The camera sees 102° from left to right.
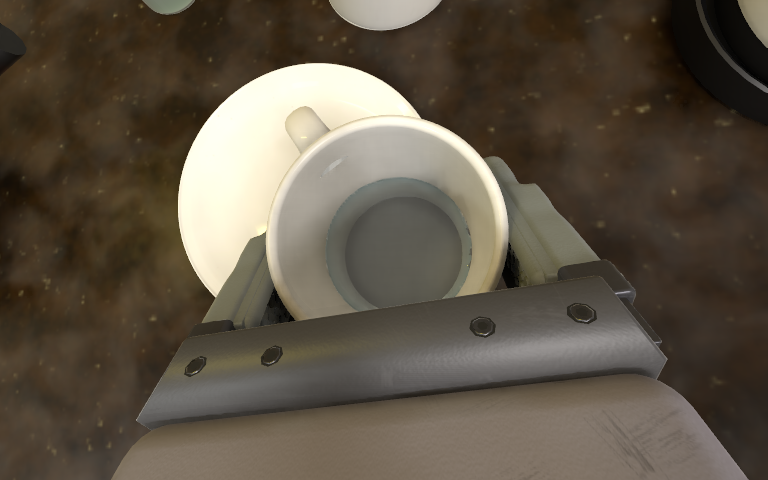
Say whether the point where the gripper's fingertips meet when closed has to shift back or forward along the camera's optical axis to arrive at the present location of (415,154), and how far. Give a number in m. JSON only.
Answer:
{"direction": "back", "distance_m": 0.027}

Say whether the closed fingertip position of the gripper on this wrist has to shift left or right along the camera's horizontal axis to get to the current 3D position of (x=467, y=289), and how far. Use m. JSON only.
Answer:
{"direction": "right", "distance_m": 0.029}

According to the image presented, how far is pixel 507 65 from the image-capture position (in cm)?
24.0

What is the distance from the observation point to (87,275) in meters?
0.27

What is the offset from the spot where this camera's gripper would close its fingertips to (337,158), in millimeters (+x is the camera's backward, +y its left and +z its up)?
(32, 21, 14)

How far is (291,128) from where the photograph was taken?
0.406ft

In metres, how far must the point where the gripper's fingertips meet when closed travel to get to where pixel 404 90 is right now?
0.14

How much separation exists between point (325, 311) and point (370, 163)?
64 mm

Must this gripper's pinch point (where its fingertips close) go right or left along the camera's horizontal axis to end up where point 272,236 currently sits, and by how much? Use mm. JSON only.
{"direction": "left", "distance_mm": 41}

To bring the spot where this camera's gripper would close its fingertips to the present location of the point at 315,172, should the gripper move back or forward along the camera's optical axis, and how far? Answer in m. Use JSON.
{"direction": "back", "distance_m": 0.034}

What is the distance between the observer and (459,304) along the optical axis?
0.07 meters

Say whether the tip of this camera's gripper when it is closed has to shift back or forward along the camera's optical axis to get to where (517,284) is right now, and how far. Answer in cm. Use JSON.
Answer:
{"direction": "back", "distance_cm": 4.6}

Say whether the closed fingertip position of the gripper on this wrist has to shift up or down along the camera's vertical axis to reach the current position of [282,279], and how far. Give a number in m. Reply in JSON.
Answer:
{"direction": "down", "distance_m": 0.030}

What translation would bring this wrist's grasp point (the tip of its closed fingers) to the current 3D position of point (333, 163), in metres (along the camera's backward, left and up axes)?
(0.031, 0.023, 0.012)

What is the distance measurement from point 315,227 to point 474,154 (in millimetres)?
74

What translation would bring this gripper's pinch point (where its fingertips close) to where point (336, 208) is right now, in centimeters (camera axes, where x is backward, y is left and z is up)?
(0.0, 2.6, -0.2)

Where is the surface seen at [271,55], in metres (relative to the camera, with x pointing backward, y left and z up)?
(-0.270, 0.097, 0.159)

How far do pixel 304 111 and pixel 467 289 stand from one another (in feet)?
0.31

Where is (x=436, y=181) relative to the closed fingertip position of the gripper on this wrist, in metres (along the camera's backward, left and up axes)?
(0.009, -0.021, 0.009)

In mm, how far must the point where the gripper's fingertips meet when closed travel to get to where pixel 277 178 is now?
132
